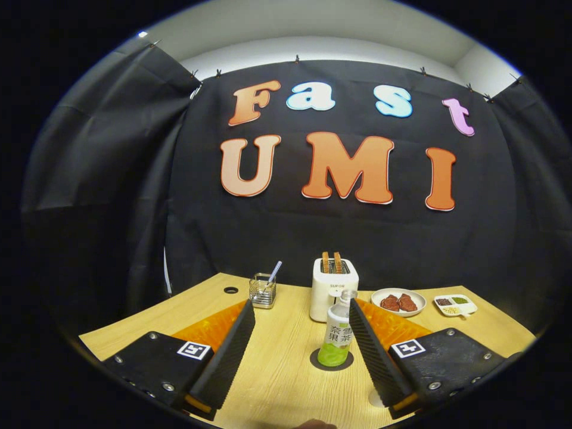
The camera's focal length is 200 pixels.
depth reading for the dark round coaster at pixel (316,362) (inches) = 9.9
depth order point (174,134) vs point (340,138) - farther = point (174,134)
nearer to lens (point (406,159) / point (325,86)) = point (406,159)
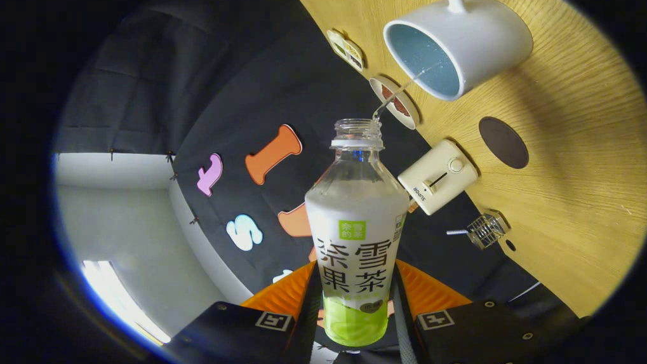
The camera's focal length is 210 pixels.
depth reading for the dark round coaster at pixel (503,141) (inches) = 7.0
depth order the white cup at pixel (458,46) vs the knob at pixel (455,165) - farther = knob
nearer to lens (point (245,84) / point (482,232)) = point (482,232)
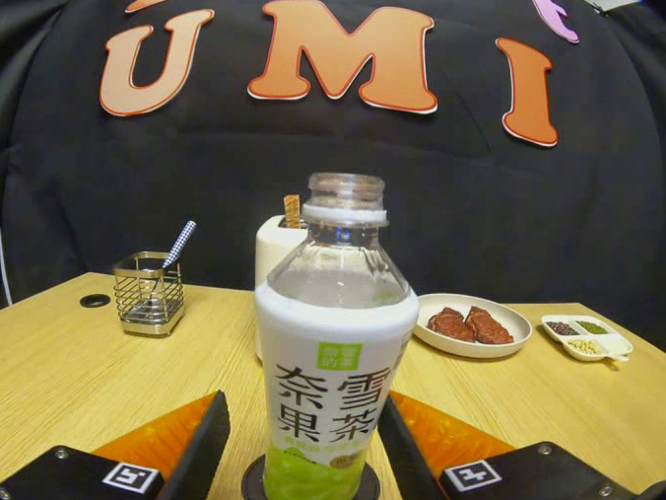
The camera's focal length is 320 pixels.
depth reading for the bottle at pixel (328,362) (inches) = 3.4
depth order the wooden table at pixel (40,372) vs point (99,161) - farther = point (99,161)
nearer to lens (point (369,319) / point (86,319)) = point (369,319)
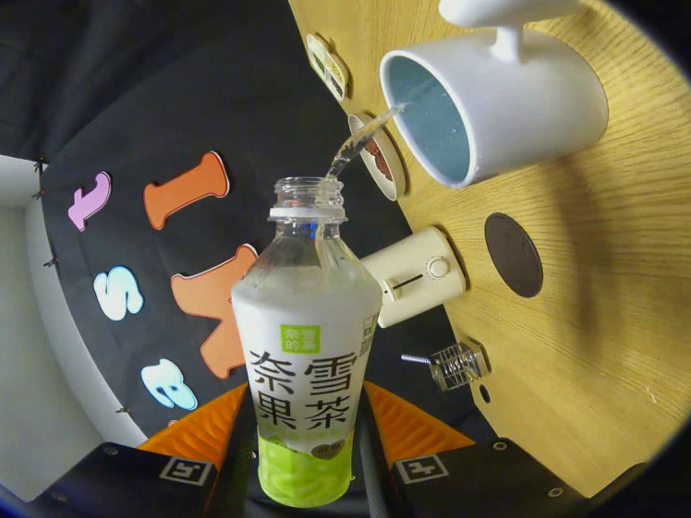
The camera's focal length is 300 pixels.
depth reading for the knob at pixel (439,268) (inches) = 15.1
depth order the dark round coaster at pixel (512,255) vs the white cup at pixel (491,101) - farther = dark round coaster
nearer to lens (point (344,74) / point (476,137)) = point (476,137)
